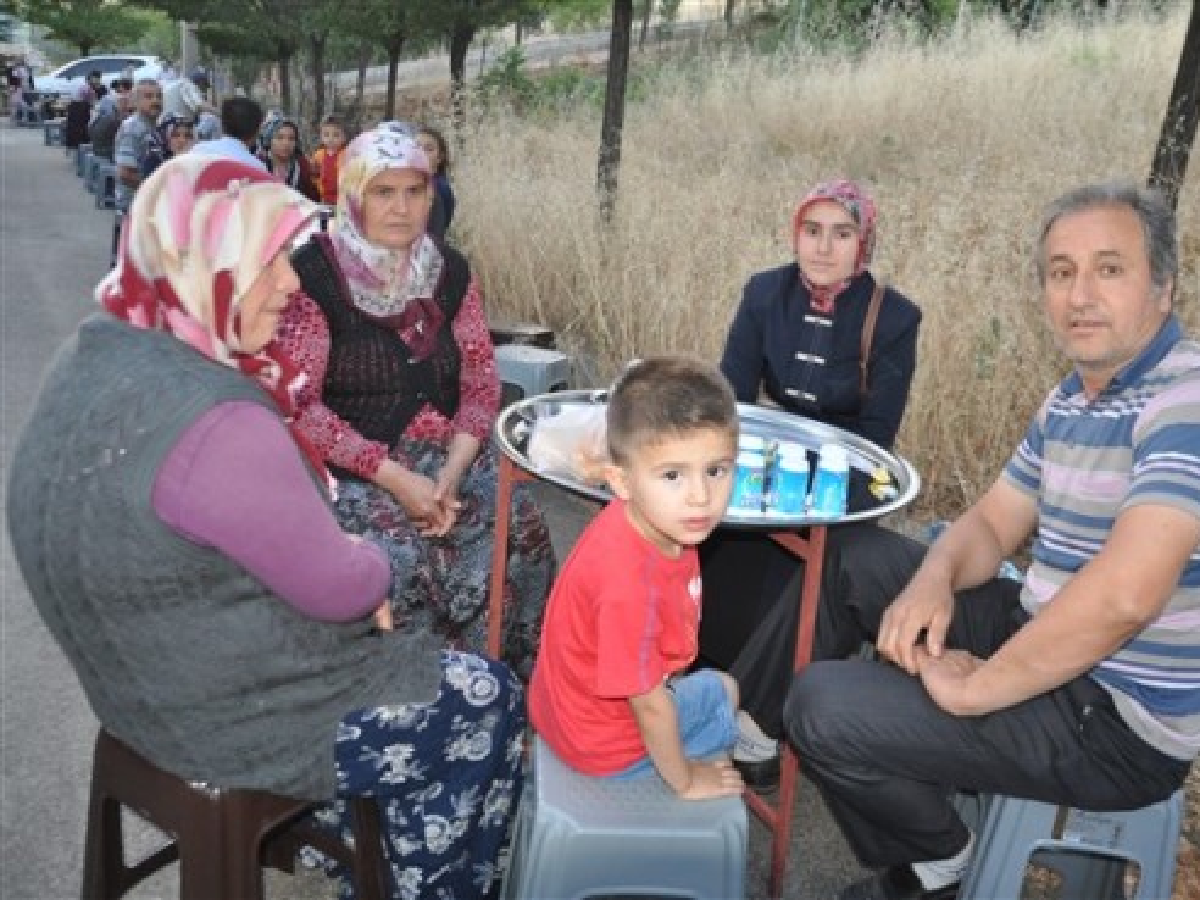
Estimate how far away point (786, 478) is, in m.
2.643
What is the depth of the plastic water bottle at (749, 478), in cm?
263.1
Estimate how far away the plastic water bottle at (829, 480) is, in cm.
264.8
